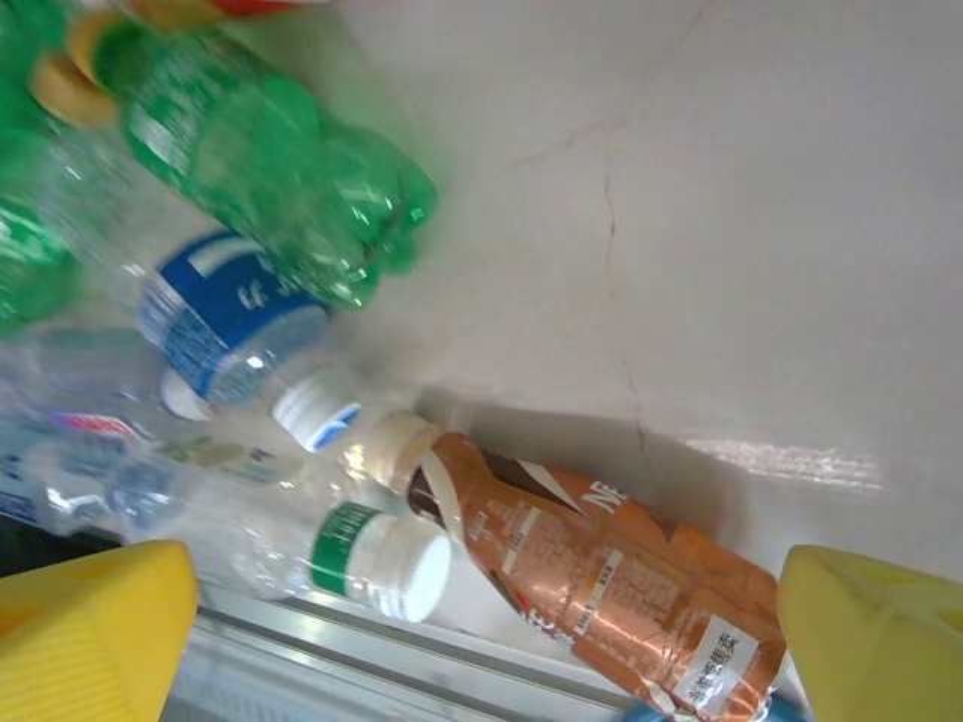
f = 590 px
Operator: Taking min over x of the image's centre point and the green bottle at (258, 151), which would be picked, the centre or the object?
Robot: The object
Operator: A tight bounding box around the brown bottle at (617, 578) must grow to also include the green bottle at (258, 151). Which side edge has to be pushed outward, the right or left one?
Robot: Left
